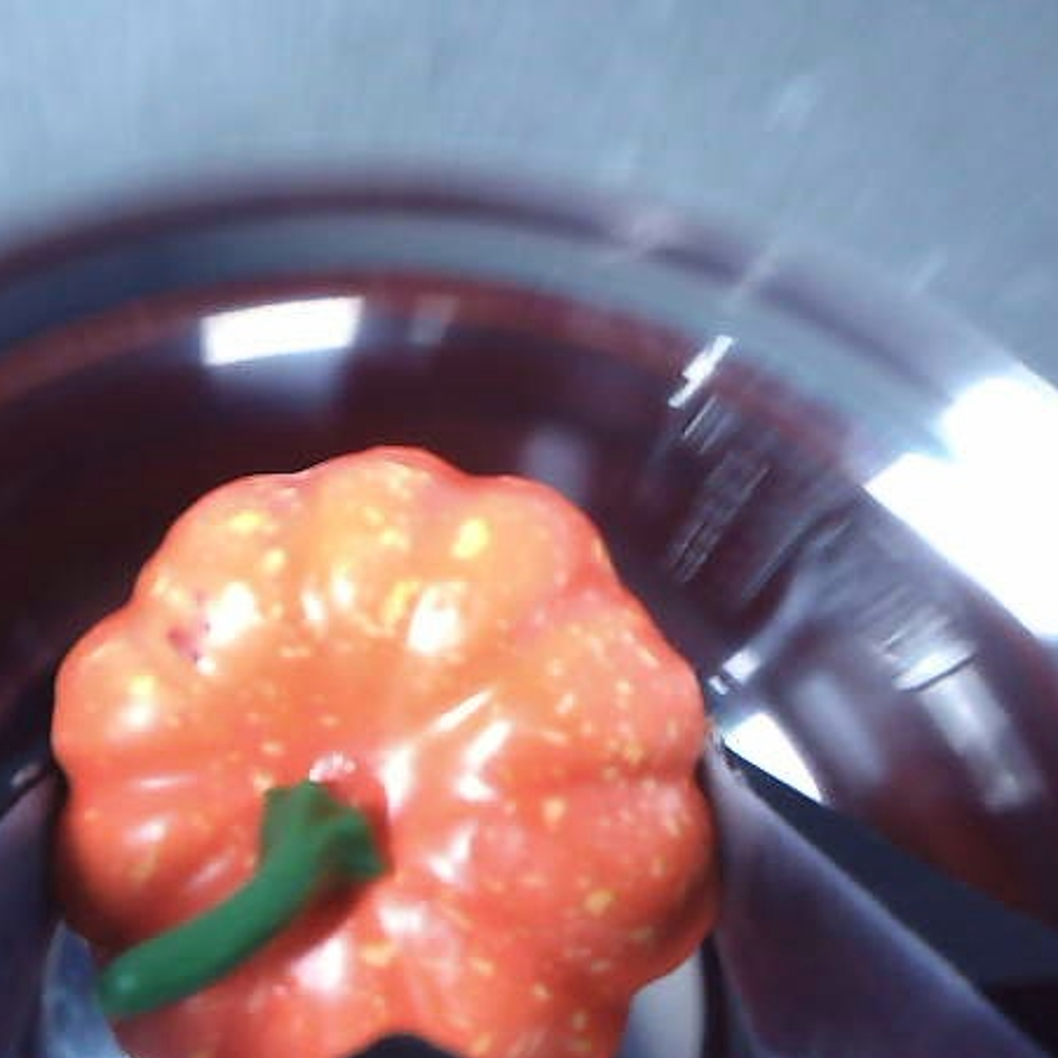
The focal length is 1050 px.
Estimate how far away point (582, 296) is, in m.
0.182
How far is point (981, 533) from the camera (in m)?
0.162
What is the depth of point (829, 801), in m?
0.192
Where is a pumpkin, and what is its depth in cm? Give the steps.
Pixel: (414, 679)
Opposite edges: (66, 800), (694, 776)
Size in the image = √((694 - 66)² + (800 - 776)²) = 628 px
Actual size ≈ 7.1 cm
Depth = focal length × actual size / size in the image = 1050 × 7.1 / 628 = 11.9 cm
